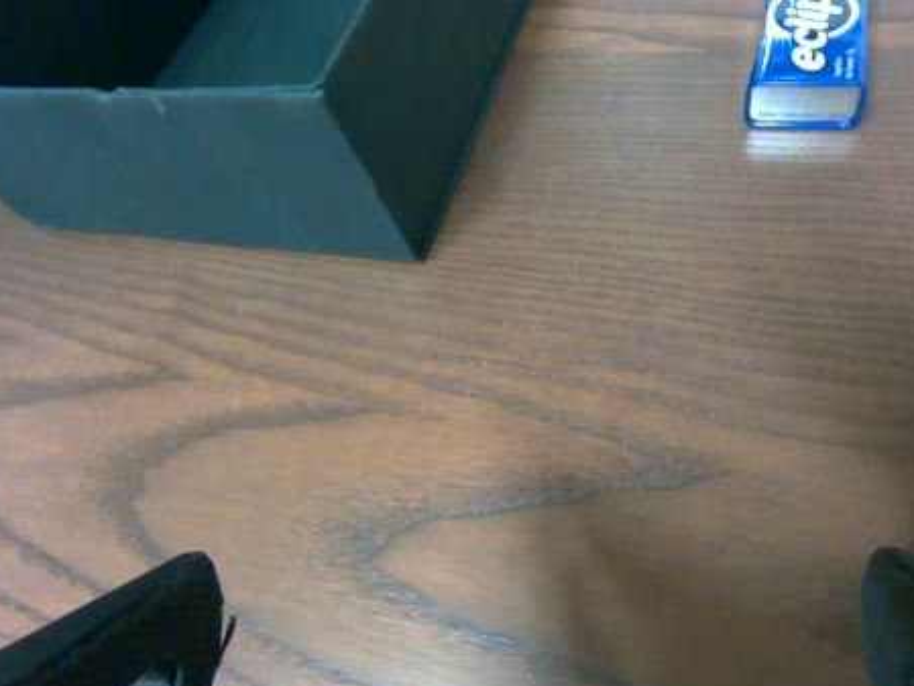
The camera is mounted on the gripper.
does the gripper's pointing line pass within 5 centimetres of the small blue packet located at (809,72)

No

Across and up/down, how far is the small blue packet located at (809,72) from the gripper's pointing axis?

Right: 9.4 centimetres, then up: 6.9 centimetres

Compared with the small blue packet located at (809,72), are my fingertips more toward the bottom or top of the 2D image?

Bottom

